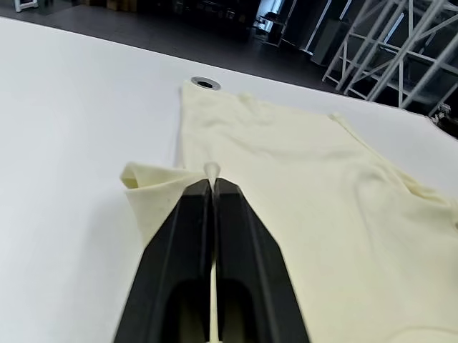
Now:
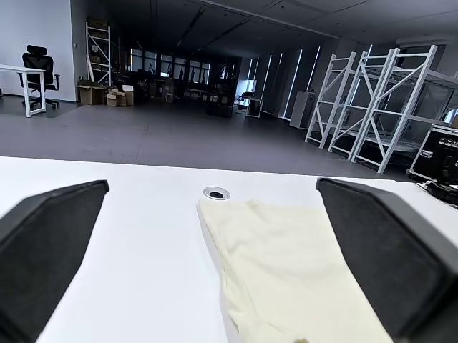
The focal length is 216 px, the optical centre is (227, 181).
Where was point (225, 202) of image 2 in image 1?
[213, 91]
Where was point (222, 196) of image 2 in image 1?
[211, 86]
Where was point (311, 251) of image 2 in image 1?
[295, 143]
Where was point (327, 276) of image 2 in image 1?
[304, 162]
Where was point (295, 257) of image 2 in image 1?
[275, 144]
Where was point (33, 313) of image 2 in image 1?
on the gripper
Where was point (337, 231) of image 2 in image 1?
on the gripper
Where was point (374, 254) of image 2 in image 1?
on the gripper
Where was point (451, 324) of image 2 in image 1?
on the gripper
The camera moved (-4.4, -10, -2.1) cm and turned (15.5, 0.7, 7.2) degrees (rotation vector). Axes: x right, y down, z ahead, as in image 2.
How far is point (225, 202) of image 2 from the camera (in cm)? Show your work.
In image 1: (213, 91)
Lens distortion: small
Corrected for the turn = (213, 91) rotated by (-15.5, -0.7, -7.2) degrees = (204, 156)
Parallax in y = 156 - 202 = -46 px
Pixels from centre = 156 - 181 = -25 px
Depth = (focal length * move down - pixels from centre * move ahead) / parallax = (216 * (-10) - (-25) * (-2.1)) / (-46) = (-2160 - 52.5) / (-46) = -2212.5 / (-46) = 48.1 cm
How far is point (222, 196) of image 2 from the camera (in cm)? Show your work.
In image 1: (211, 86)
Lens distortion: small
Corrected for the turn = (211, 86) rotated by (-15.5, -0.7, -7.2) degrees = (202, 152)
Parallax in y = 152 - 196 = -44 px
Pixels from centre = 152 - 181 = -29 px
Depth = (focal length * move down - pixels from centre * move ahead) / parallax = (216 * (-10) - (-29) * (-2.1)) / (-44) = (-2160 - 60.9) / (-44) = -2220.9 / (-44) = 50.5 cm
